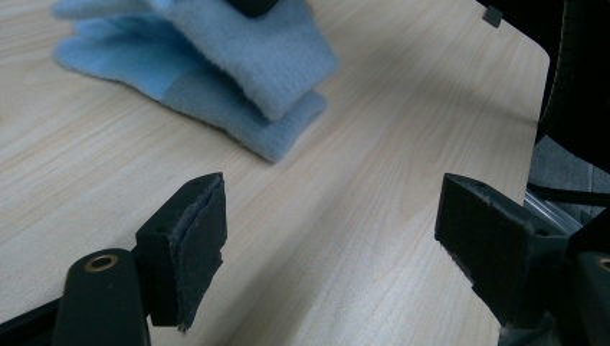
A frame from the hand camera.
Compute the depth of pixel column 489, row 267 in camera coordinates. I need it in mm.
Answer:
Pixel column 489, row 267 sits about 78 millimetres away.
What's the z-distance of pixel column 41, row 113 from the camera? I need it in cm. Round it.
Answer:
The depth is 14 centimetres.
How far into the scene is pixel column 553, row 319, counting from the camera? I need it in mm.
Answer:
It's about 67 millimetres away.
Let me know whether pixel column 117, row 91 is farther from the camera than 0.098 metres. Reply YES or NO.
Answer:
YES
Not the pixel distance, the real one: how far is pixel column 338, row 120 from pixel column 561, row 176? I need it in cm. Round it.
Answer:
157 centimetres or so.
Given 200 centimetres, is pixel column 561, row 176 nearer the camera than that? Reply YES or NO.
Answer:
YES
